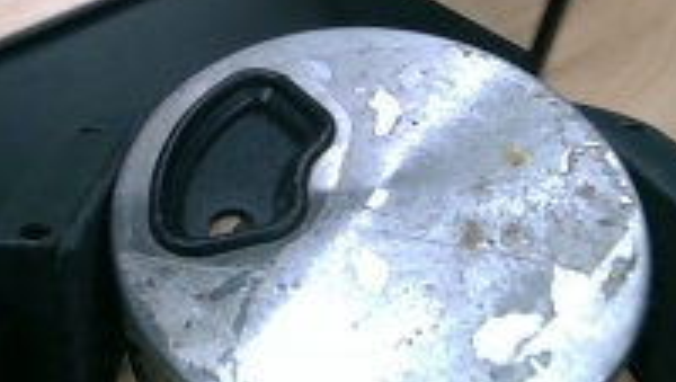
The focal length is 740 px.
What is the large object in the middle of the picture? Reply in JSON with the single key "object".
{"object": "round silver lid"}
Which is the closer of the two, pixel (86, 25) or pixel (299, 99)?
Pixel (299, 99) is in front.
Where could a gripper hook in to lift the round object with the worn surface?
The black-rimmed recess
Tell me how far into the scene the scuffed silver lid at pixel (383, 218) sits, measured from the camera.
The camera is 7.9 cm from the scuffed silver lid at pixel (383, 218).
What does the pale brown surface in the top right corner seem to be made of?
Wood or wood-look material
